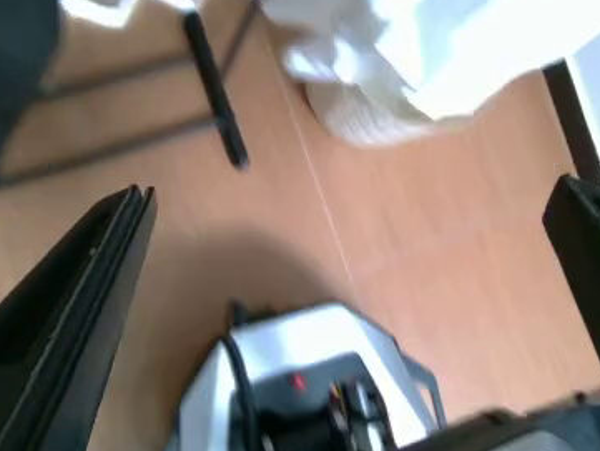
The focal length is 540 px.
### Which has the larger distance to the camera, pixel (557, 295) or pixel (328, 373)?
Pixel (557, 295).

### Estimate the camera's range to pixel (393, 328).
Roughly 1.41 meters.

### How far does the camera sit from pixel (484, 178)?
Roughly 1.53 meters.

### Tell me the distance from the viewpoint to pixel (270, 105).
Roughly 1.37 meters.

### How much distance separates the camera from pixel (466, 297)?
Roughly 1.48 meters.

